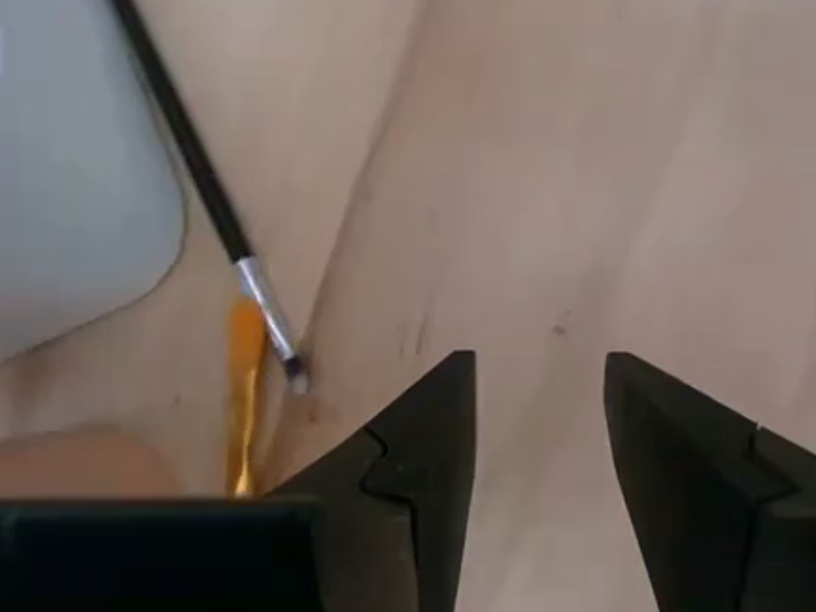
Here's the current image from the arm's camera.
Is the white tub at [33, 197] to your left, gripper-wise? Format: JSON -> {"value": true}
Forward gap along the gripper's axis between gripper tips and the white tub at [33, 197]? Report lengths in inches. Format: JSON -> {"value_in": 0.7}
